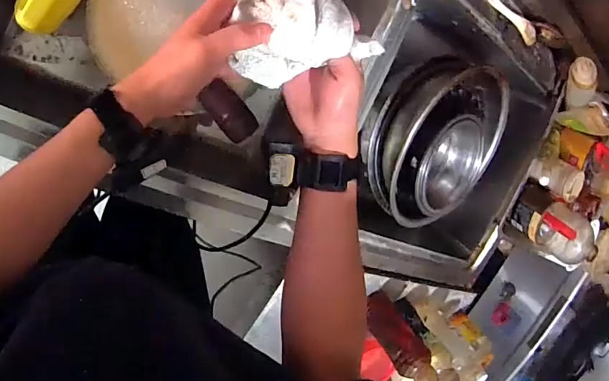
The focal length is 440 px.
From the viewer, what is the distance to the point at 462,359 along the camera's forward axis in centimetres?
79.1

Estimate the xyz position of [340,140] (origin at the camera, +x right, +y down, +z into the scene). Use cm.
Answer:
(3.6, -4.7, 42.6)

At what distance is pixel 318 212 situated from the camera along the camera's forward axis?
1.437ft

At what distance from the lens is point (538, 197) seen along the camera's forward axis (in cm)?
83.5

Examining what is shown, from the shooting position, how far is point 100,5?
467 millimetres

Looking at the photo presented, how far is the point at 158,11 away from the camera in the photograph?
1.595 ft

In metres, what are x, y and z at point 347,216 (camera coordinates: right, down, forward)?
(0.043, 0.026, 0.440)

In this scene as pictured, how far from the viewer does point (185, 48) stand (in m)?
0.323

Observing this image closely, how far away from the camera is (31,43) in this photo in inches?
22.29

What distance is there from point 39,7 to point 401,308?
820mm

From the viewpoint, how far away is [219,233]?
72.5cm

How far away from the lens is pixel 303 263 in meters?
0.444

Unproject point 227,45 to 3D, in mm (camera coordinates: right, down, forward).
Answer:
(-58, -112, 323)
